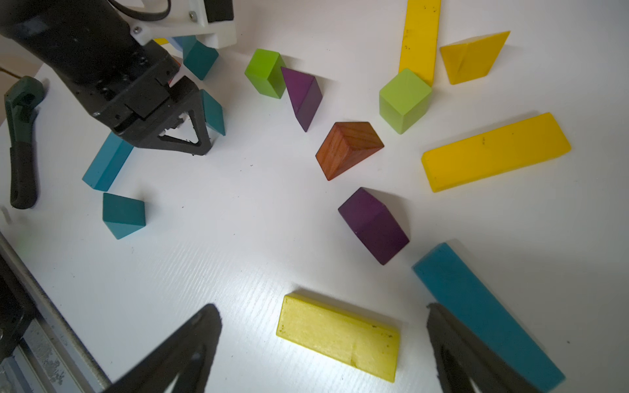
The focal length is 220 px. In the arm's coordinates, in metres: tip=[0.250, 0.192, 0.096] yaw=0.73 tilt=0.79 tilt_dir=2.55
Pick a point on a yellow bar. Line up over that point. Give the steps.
Yellow bar: at (336, 337)
Going straight down, the gripper lands at: (347, 293)
Gap right in the image ≈ -0.006 m
Gap up in the image ≈ -0.027 m
Image right, in the arm's axes = (cos(yaw), sin(yaw)) = (cos(0.73), sin(0.73)) = (0.745, 0.667)
Image up, in the arm's axes = (-sin(yaw), cos(yaw)) = (-0.667, 0.745)
Move = gap right × image right + gap up × image up = -0.006 × (0.745, 0.667) + (-0.027) × (-0.667, 0.745) = (0.014, -0.024) m
Goal = tip + move = (0.250, 0.192) + (0.014, -0.024) = (0.264, 0.168) m
Distance to move = √(0.014² + (-0.024)²) = 0.028 m
Lined up before moving (within 0.02 m)? 0.028 ≥ 0.02, so no
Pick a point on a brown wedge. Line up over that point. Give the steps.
Brown wedge: at (346, 148)
Going straight down, the gripper lands at: (347, 293)
Gap right in the image ≈ 0.006 m
Gap up in the image ≈ 0.104 m
Image right, in the arm's axes = (cos(yaw), sin(yaw)) = (cos(0.73), sin(0.73)) = (0.745, 0.667)
Image up, in the arm's axes = (-sin(yaw), cos(yaw)) = (-0.667, 0.745)
Move = gap right × image right + gap up × image up = 0.006 × (0.745, 0.667) + 0.104 × (-0.667, 0.745) = (-0.065, 0.081) m
Goal = tip + move = (0.250, 0.192) + (-0.065, 0.081) = (0.185, 0.273) m
Distance to move = √((-0.065)² + 0.081²) = 0.104 m
Lined up before moving (within 0.02 m)? 0.104 ≥ 0.02, so no
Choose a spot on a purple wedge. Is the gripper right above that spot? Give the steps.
Purple wedge: at (373, 224)
Going straight down, the gripper lands at: (347, 293)
Gap right in the image ≈ 0.024 m
Gap up in the image ≈ 0.047 m
Image right, in the arm's axes = (cos(yaw), sin(yaw)) = (cos(0.73), sin(0.73)) = (0.745, 0.667)
Image up, in the arm's axes = (-sin(yaw), cos(yaw)) = (-0.667, 0.745)
Move = gap right × image right + gap up × image up = 0.024 × (0.745, 0.667) + 0.047 × (-0.667, 0.745) = (-0.013, 0.051) m
Goal = tip + move = (0.250, 0.192) + (-0.013, 0.051) = (0.237, 0.243) m
Distance to move = √((-0.013)² + 0.051²) = 0.053 m
Lined up (within 0.02 m)? 0.053 ≥ 0.02, so no
